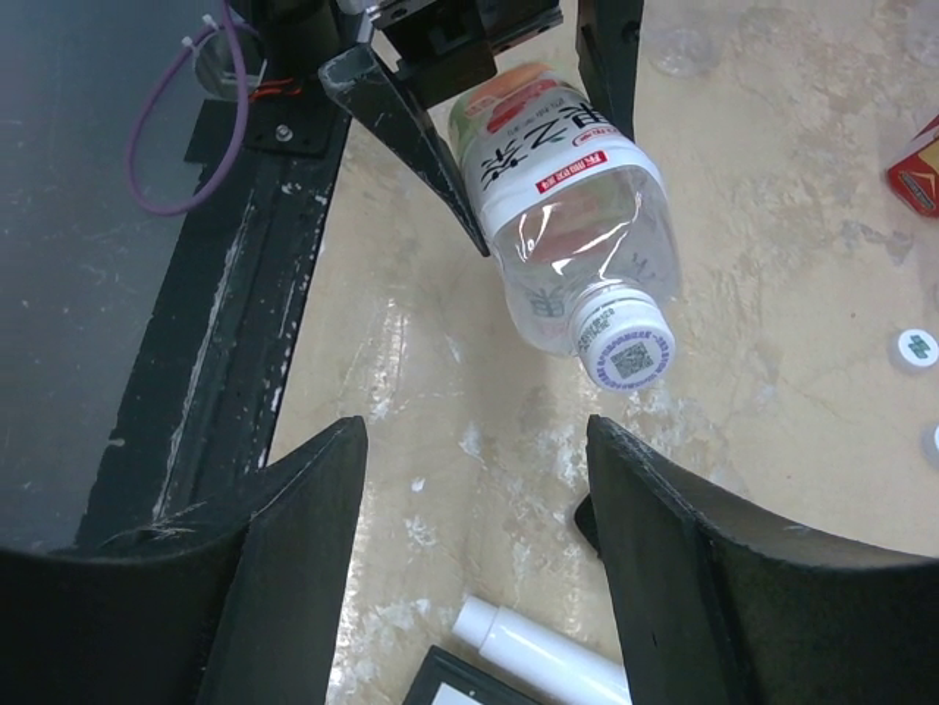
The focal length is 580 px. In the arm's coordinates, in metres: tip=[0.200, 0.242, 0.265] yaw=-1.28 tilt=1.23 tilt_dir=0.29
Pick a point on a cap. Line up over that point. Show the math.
Cap: at (621, 331)
Going straight down, the gripper lands at: (481, 519)
Gap right in the image ≈ 0.044 m
Gap up in the image ≈ 0.036 m
Image right, in the arm's axes = (cos(yaw), sin(yaw)) = (cos(-1.28), sin(-1.28)) = (0.287, -0.958)
Image up, in the arm's axes = (-sin(yaw), cos(yaw)) = (0.958, 0.287)
Move = gap right × image right + gap up × image up = 0.044 × (0.287, -0.958) + 0.036 × (0.958, 0.287) = (0.047, -0.032) m
Target = tip + move = (0.200, 0.242) + (0.047, -0.032) = (0.247, 0.210) m
Distance to move = √(0.047² + (-0.032)²) = 0.057 m
Already lined up (within 0.02 m)? 0.057 ≥ 0.02, so no
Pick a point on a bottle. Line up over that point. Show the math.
Bottle: at (568, 201)
Going straight down, the gripper lands at: (481, 519)
Gap right in the image ≈ 0.032 m
Gap up in the image ≈ 0.091 m
Image right, in the arm's axes = (cos(yaw), sin(yaw)) = (cos(-1.28), sin(-1.28)) = (0.287, -0.958)
Image up, in the arm's axes = (-sin(yaw), cos(yaw)) = (0.958, 0.287)
Move = gap right × image right + gap up × image up = 0.032 × (0.287, -0.958) + 0.091 × (0.958, 0.287) = (0.096, -0.005) m
Target = tip + move = (0.200, 0.242) + (0.096, -0.005) = (0.296, 0.237) m
Distance to move = √(0.096² + (-0.005)²) = 0.096 m
Already lined up (within 0.02 m)? 0.096 ≥ 0.02, so no
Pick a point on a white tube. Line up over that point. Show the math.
White tube: at (575, 676)
Going straight down, the gripper lands at: (481, 519)
Gap right in the image ≈ 0.053 m
Gap up in the image ≈ -0.090 m
Image right, in the arm's axes = (cos(yaw), sin(yaw)) = (cos(-1.28), sin(-1.28)) = (0.287, -0.958)
Image up, in the arm's axes = (-sin(yaw), cos(yaw)) = (0.958, 0.287)
Move = gap right × image right + gap up × image up = 0.053 × (0.287, -0.958) + (-0.090) × (0.958, 0.287) = (-0.071, -0.077) m
Target = tip + move = (0.200, 0.242) + (-0.071, -0.077) = (0.129, 0.165) m
Distance to move = √((-0.071)² + (-0.077)²) = 0.105 m
Already lined up (within 0.02 m)? 0.105 ≥ 0.02, so no
